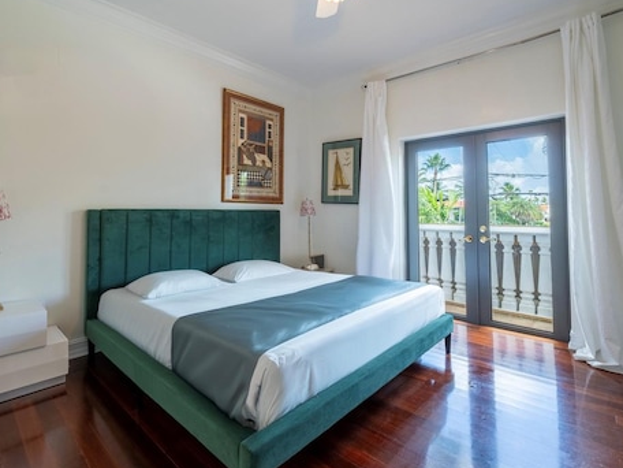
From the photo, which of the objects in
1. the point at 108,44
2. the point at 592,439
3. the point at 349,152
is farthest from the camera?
the point at 349,152

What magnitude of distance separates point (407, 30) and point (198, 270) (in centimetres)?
294

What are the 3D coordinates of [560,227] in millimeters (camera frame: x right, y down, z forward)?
(2133, -37, 3355)

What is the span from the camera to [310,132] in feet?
15.5

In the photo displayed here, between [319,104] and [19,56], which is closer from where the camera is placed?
[19,56]

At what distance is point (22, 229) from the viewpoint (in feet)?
7.06

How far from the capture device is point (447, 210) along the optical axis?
3.91 meters

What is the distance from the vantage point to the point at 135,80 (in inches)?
111

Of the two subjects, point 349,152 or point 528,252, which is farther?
point 349,152

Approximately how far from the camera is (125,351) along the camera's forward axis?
1.93 metres

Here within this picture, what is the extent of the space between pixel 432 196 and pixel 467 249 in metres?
0.68

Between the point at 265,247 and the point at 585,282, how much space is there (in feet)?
9.26

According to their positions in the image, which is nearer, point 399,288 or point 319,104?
point 399,288

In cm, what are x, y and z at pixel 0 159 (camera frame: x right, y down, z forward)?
(-214, -52, 206)

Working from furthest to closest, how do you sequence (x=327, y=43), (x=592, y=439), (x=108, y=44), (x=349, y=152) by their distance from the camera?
1. (x=349, y=152)
2. (x=327, y=43)
3. (x=108, y=44)
4. (x=592, y=439)

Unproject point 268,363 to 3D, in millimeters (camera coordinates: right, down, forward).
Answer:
(-185, 527, 1341)

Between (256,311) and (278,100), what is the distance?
308 cm

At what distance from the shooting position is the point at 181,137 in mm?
3176

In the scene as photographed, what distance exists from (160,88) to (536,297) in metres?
4.01

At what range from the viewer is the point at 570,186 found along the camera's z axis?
121 inches

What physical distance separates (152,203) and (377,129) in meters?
2.57

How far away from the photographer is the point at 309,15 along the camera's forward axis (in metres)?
2.98

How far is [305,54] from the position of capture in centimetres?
367
